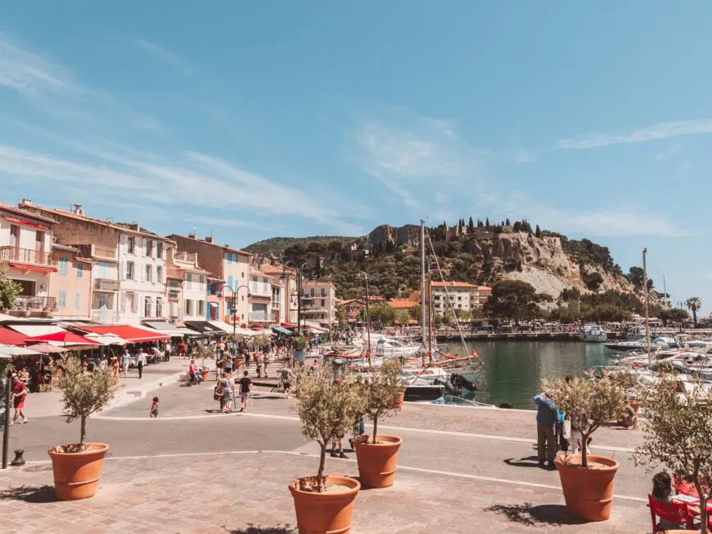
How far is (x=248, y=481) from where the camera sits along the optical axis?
9640 mm

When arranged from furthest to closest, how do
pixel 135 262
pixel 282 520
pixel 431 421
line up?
pixel 135 262 > pixel 431 421 > pixel 282 520

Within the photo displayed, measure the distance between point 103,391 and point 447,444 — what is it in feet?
27.5

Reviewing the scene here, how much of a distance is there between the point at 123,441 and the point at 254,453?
3.86m

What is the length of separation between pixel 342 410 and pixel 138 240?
39355 millimetres

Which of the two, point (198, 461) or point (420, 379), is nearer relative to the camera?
point (198, 461)

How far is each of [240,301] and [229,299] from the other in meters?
2.65

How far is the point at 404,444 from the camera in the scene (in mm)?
13272

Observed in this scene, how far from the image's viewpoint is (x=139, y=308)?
41.4 metres

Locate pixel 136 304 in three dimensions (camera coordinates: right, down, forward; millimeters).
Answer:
(-17307, 3003, 41059)

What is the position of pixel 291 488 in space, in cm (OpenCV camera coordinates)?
(-79, 272, 636)

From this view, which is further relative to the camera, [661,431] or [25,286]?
[25,286]

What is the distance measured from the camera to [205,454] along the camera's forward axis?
11968 millimetres

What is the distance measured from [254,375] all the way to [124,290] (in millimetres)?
14260

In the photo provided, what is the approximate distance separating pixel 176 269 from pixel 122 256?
7715 millimetres

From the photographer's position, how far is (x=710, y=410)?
4968mm

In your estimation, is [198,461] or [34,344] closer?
[198,461]

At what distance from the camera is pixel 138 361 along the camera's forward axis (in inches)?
1124

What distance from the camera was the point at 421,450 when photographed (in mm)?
12600

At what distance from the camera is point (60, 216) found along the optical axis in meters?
39.2

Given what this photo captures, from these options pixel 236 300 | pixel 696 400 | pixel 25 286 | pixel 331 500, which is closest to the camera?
pixel 696 400

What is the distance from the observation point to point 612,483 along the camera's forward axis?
7.60m

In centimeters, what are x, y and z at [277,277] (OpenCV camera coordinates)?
(-1151, 152, 7564)
